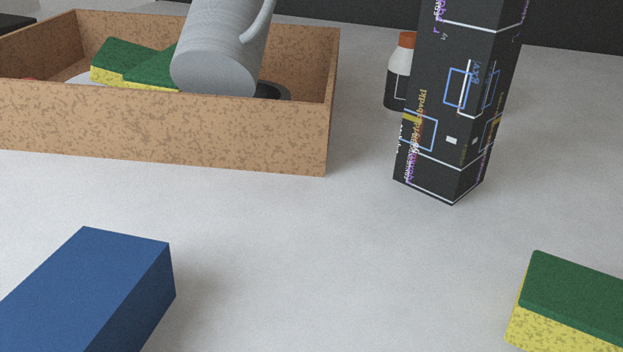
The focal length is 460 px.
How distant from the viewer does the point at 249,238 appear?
14.51 inches

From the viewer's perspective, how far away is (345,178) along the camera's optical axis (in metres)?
0.455

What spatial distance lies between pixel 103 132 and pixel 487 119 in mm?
358

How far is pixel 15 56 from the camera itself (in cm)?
57.0

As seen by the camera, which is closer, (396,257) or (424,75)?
(396,257)

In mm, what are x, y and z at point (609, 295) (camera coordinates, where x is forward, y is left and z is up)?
(279, -180, -72)

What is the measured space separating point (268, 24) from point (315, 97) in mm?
178

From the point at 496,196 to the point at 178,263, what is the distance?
0.296 meters

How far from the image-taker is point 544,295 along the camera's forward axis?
0.909ft

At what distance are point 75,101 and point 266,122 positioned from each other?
0.182 metres

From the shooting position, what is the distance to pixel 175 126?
440 millimetres

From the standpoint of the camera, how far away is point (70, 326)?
0.230 meters

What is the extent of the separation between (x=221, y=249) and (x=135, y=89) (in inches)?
7.09

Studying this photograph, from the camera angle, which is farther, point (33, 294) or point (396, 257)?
point (396, 257)

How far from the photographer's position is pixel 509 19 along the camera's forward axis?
13.80 inches

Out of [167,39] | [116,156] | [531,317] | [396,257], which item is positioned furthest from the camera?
[167,39]

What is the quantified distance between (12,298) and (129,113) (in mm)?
230

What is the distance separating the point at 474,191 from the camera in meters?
0.447

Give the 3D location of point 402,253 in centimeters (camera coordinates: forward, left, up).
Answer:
(36.3, -7.1, -6.1)

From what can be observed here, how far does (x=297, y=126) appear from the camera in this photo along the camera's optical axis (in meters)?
0.429

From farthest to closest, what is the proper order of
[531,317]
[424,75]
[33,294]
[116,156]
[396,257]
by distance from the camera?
[116,156] > [424,75] > [396,257] > [531,317] > [33,294]

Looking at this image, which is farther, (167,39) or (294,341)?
(167,39)

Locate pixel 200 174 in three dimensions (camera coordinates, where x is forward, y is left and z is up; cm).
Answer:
(44.8, 10.7, 0.1)
